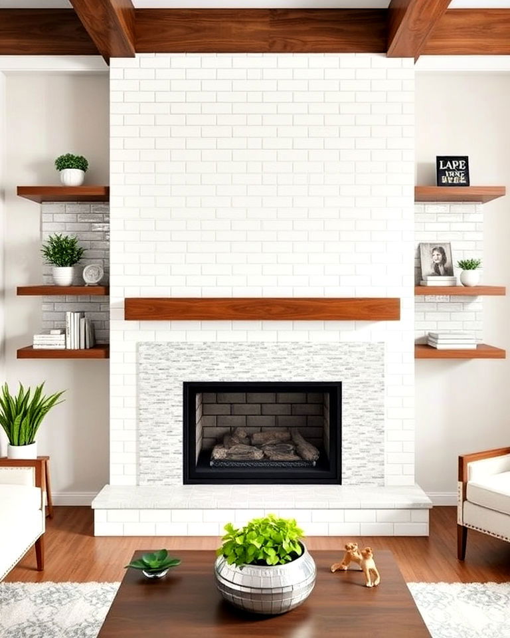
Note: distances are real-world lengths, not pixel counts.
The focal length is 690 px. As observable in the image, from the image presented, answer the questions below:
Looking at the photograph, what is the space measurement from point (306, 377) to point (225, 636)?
2245 millimetres

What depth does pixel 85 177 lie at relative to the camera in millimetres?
4527

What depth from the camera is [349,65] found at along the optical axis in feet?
13.6

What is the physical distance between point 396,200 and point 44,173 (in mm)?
2274

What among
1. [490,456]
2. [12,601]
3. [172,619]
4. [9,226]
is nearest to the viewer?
[172,619]

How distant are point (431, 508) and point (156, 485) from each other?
1754 millimetres

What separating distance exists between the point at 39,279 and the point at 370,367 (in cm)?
222

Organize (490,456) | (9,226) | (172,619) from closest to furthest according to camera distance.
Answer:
(172,619), (490,456), (9,226)

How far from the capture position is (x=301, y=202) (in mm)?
4195

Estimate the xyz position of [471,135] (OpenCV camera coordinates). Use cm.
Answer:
(143, -121, 455)

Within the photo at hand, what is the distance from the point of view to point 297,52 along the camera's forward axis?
4.16m

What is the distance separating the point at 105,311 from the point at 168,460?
3.53ft

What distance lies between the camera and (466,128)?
4.55 m

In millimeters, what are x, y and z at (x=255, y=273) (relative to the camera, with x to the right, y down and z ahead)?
(6, -278, 4219)

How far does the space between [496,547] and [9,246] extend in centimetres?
351

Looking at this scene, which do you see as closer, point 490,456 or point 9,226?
point 490,456

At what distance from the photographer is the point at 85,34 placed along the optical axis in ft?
14.0

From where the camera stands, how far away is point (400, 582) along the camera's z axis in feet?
8.19

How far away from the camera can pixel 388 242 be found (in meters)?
4.21

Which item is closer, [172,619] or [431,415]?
[172,619]

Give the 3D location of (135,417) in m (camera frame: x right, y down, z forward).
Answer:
(-0.74, 0.60, 4.26)

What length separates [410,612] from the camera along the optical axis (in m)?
2.27

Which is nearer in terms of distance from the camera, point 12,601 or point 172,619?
point 172,619
